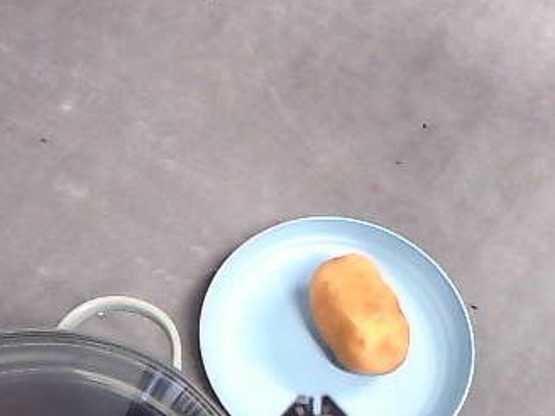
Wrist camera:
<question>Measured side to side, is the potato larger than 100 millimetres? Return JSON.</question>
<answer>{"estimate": false}</answer>
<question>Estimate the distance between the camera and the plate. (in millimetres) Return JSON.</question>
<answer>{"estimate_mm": 550}</answer>
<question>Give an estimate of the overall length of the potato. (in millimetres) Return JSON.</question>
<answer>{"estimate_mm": 88}</answer>
